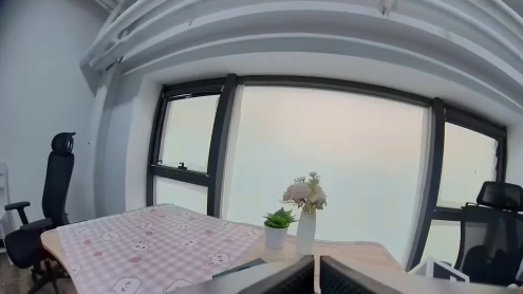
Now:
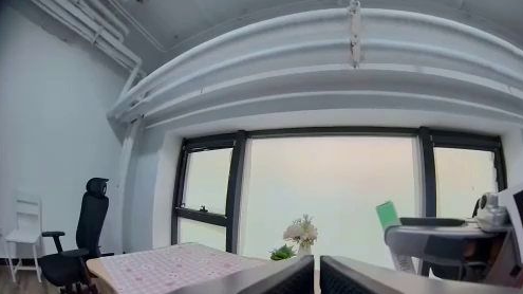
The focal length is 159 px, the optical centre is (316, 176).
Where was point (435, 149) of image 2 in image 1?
[446, 124]
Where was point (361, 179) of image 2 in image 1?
[367, 143]
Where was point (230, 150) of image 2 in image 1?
[217, 97]
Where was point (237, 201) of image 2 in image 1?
[221, 157]
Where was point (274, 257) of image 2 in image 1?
[269, 223]
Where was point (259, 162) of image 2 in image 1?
[250, 114]
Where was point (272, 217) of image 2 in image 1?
[261, 177]
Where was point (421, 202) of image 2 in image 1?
[425, 178]
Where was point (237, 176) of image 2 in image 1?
[223, 127]
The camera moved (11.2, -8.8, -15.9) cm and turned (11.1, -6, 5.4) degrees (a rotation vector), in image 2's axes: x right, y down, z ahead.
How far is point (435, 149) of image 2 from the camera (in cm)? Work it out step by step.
Match in image 1: (446, 124)
Lens distortion: too large to triangulate
Depth ~ 118.3 cm
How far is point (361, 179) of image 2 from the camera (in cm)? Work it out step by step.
Match in image 1: (367, 143)
Lens distortion: small
With the camera's turn undone = (367, 143) rotated by (-11.1, 6, -5.4) degrees = (383, 168)
Shift in x = 383 - 361 = 22 px
Pixels from centre = 383 - 316 = 67 px
Depth = (focal length * move right - pixels from centre * move ahead) / shift = (159 * 11.2 - 67 * (-15.9)) / 22 = (1780.8 - (-1065.3)) / 22 = 2846.1 / 22 = 129.4 cm
